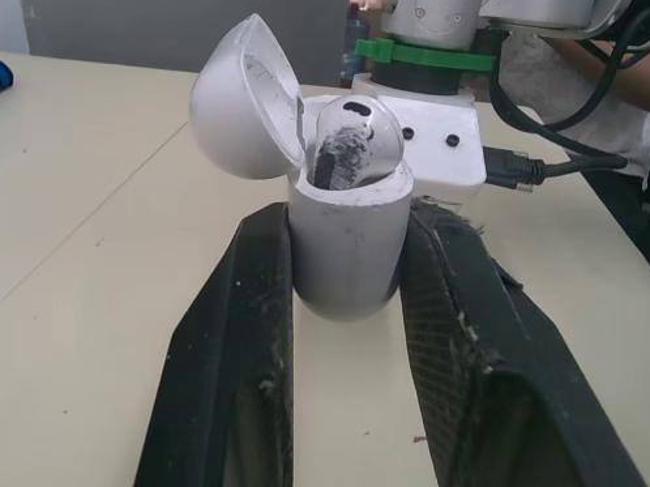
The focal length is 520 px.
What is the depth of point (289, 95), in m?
0.083
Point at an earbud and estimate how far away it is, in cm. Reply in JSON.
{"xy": [359, 148], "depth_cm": 8.0}
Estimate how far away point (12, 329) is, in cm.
26.2
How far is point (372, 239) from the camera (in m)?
0.077
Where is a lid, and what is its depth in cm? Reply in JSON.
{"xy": [246, 102], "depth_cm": 7.0}
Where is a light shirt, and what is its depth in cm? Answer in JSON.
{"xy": [535, 76], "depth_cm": 87.7}
